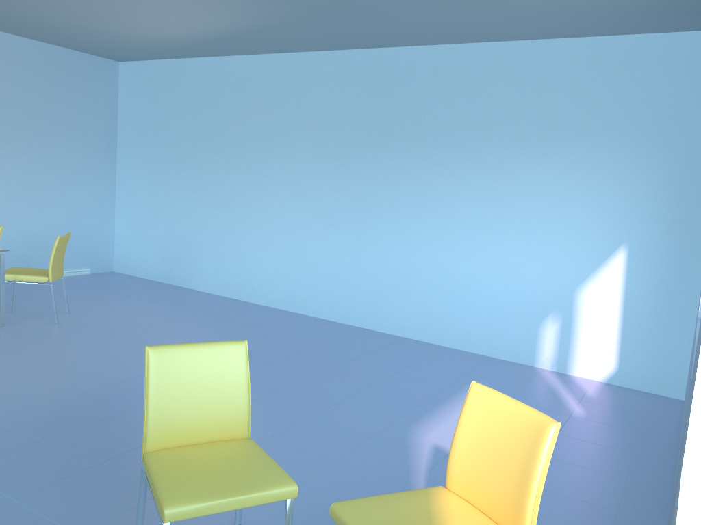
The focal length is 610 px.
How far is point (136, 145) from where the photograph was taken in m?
7.06

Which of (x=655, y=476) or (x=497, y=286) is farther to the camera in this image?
(x=497, y=286)

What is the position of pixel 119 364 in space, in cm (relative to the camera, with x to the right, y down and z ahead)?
(-150, 66, 395)

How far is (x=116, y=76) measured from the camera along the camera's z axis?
23.4 feet

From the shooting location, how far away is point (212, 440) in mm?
2063

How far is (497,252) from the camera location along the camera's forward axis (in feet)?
15.7

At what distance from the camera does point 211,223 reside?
6.46m

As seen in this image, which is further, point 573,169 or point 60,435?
point 573,169

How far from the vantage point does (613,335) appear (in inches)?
170

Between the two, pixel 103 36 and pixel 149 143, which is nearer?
pixel 103 36

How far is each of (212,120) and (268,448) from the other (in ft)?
14.2

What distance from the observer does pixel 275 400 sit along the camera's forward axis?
3517 mm

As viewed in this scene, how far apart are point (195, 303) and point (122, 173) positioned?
2.28 meters

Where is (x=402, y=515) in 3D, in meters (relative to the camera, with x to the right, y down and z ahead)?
(0.14, 0.70, 1.67)

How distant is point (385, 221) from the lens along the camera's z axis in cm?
528

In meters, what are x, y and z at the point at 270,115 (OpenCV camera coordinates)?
(-0.78, -1.44, 5.97)

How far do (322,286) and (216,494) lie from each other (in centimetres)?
402

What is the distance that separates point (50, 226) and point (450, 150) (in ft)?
14.6

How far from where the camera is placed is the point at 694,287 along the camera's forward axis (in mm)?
4096

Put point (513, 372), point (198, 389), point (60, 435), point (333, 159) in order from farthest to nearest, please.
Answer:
1. point (333, 159)
2. point (513, 372)
3. point (60, 435)
4. point (198, 389)

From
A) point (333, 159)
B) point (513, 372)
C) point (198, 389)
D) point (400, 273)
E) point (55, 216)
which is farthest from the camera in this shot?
point (55, 216)

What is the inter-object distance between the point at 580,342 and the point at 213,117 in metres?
4.21

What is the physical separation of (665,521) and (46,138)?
651cm
